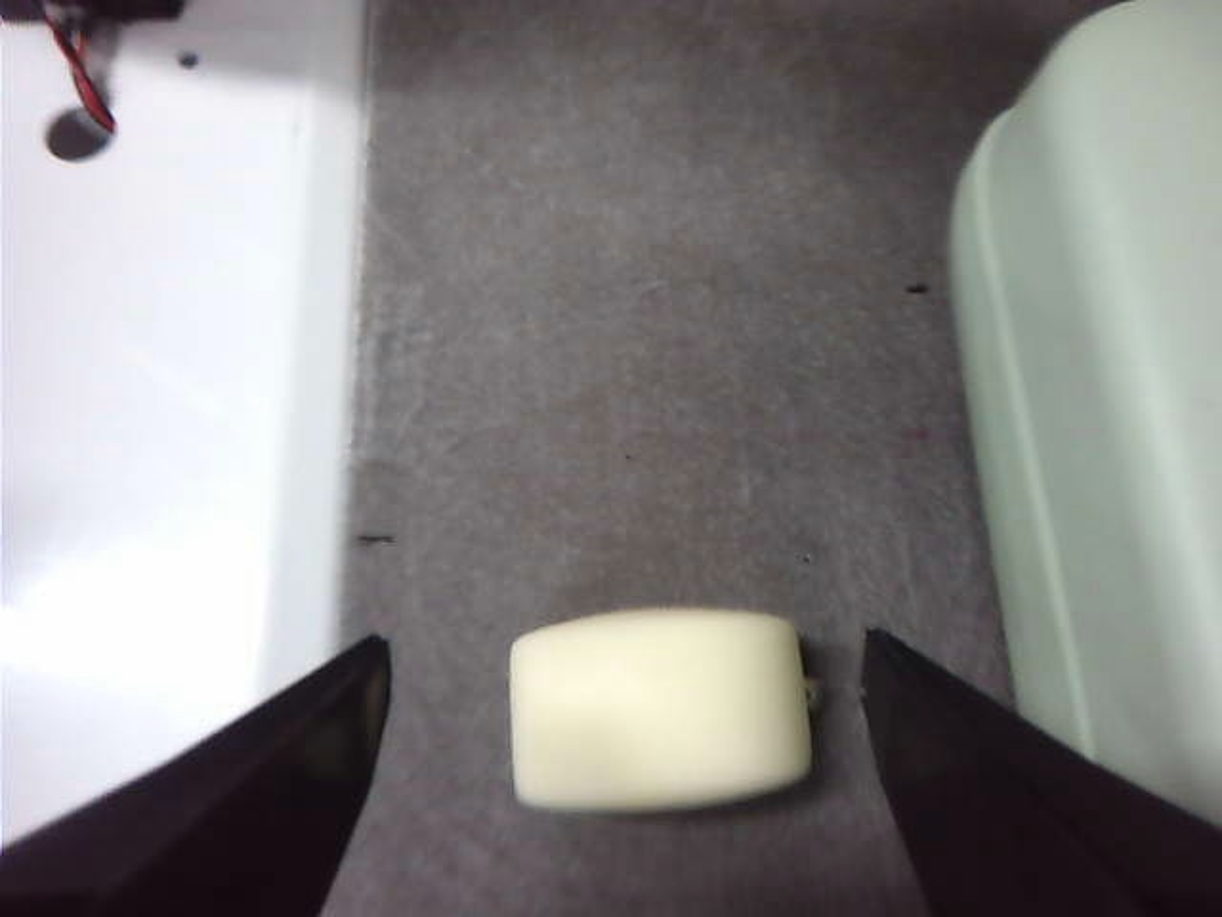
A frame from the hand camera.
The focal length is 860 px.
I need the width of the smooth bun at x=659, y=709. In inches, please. Best guess: 1.5 inches.
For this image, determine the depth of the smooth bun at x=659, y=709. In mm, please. 162 millimeters.
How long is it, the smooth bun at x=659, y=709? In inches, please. Somewhere around 2.4 inches.
